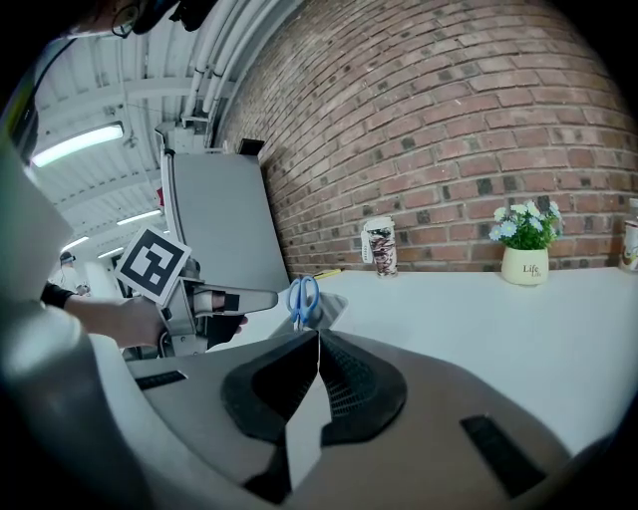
From the viewpoint of this photo, the point at (279, 285) is 34.8 inches away.
The camera sees the point at (382, 315) at a depth of 11.3 inches.
When the point at (425, 353) and the point at (426, 258) are compared by distance to the camera, the closer is the point at (425, 353).
The distance separating the point at (426, 258) and the point at (359, 142) is roughly 17.9 inches.
